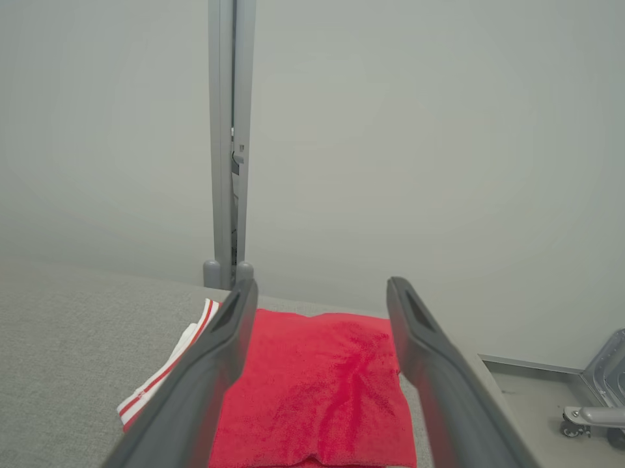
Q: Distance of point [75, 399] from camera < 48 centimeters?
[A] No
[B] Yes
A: B
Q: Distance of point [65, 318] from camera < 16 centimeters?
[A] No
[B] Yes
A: A
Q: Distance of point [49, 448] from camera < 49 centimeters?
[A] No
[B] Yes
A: B
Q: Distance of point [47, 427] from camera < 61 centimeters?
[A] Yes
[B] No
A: A
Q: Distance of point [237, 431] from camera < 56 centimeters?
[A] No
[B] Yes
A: B
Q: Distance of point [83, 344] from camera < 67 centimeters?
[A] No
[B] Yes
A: B
